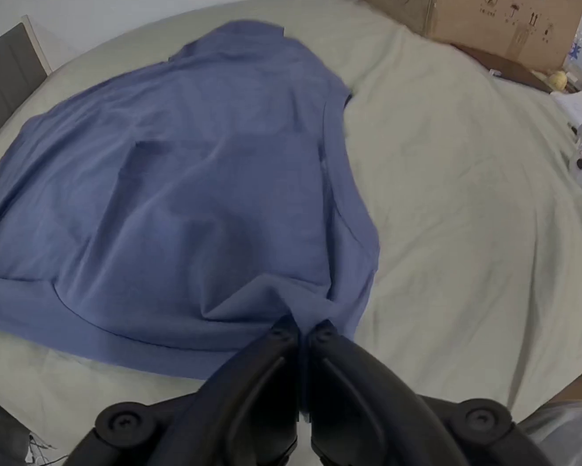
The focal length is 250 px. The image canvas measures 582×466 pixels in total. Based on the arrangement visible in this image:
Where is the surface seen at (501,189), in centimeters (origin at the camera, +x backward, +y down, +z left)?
(-16.9, -3.5, -18.7)

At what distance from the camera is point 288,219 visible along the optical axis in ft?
0.538

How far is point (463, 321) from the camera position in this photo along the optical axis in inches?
4.90

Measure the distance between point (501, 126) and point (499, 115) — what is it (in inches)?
1.09

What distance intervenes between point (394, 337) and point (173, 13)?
1.216 m

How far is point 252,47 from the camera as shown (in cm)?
29.9

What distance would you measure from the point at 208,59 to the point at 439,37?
0.482 m

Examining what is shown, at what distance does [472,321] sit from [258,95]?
0.274 metres

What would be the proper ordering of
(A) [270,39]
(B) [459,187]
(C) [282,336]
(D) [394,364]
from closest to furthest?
1. (C) [282,336]
2. (D) [394,364]
3. (B) [459,187]
4. (A) [270,39]

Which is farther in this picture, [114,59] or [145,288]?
[114,59]

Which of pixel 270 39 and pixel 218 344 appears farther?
pixel 270 39

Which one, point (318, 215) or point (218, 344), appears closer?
point (218, 344)

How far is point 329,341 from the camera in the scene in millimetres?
84

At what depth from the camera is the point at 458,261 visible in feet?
0.469

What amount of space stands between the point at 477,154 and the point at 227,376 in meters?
0.260

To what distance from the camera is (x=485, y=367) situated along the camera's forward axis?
0.355ft

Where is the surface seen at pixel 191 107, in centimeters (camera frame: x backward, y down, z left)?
(-23.7, -13.4, 10.9)

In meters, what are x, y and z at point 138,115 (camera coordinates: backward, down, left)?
(-0.240, -0.134, 0.181)

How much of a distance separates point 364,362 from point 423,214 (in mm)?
127

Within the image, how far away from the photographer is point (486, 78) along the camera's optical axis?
27.7 cm

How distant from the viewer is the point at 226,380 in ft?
0.218

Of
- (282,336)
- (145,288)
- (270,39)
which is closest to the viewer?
(282,336)

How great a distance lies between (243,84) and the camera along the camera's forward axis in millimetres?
253
